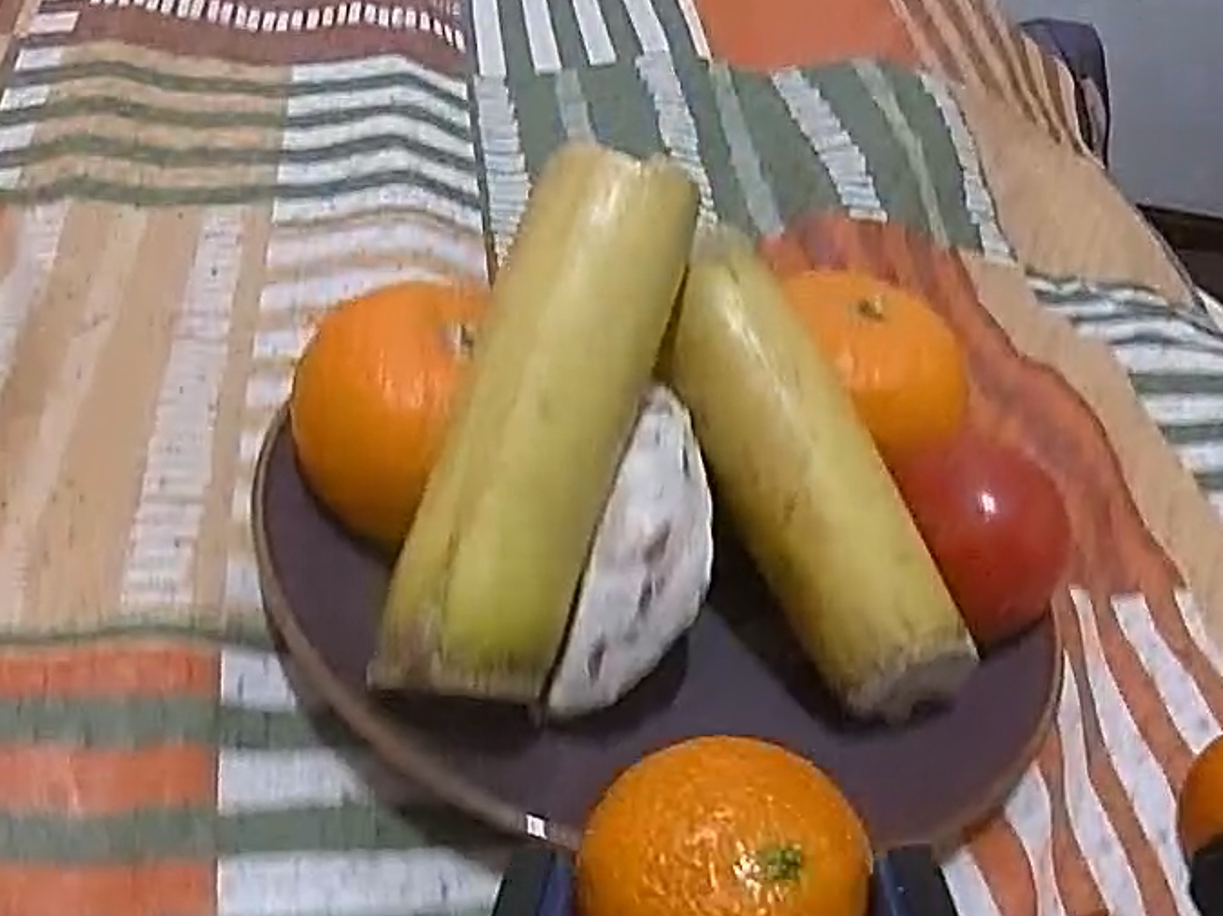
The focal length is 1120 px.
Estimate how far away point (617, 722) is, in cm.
22.9
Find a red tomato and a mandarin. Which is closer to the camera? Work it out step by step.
Red tomato: pixel (995, 528), depth ≈ 25.2 cm
Mandarin: pixel (724, 877), depth ≈ 11.2 cm
Compare the depths: 11.2 < 25.2
Closer to the camera: mandarin
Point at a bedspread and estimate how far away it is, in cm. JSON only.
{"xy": [4, 517], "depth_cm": 22.5}
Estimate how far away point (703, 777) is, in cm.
12.0
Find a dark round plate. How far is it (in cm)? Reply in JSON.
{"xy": [763, 675], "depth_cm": 25.1}
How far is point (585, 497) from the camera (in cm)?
20.1
